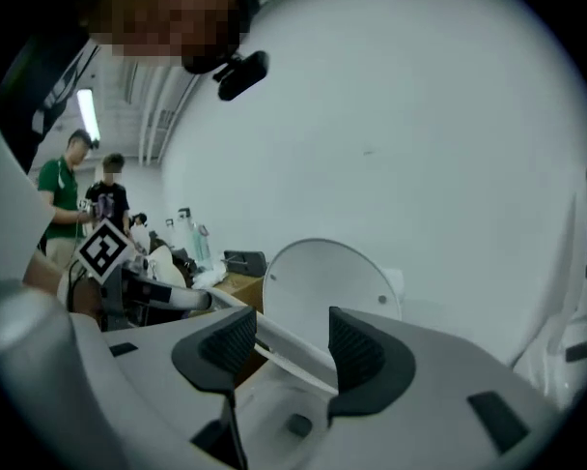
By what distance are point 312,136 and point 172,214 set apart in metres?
2.614

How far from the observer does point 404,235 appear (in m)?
0.385

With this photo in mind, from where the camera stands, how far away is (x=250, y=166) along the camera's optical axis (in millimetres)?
740

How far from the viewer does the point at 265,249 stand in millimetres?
763

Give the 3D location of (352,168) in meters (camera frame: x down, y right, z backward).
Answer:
(-0.221, 0.199, -0.446)

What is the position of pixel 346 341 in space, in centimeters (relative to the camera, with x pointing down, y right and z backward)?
(7.2, 3.6, -8.3)

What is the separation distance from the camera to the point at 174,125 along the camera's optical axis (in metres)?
1.749

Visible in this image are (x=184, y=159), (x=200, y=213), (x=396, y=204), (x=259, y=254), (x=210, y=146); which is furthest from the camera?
(x=184, y=159)

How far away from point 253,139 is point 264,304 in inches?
31.29

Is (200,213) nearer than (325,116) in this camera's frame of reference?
No

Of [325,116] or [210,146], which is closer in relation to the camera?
[325,116]

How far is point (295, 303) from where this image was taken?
36.0cm

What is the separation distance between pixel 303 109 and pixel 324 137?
0.596 ft

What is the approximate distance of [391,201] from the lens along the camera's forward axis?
39.4cm

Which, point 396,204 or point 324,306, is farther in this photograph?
point 396,204

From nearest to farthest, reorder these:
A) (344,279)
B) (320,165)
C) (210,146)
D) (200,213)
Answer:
(344,279), (320,165), (210,146), (200,213)

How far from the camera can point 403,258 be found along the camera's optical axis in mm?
394

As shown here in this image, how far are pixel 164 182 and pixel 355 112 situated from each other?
352.1cm

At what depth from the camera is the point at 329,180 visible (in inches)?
19.78

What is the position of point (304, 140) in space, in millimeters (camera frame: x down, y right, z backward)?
(-382, 46, -531)

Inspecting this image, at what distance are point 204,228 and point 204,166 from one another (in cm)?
68.0

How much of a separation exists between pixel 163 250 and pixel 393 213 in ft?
2.536

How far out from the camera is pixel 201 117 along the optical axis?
109.4 cm
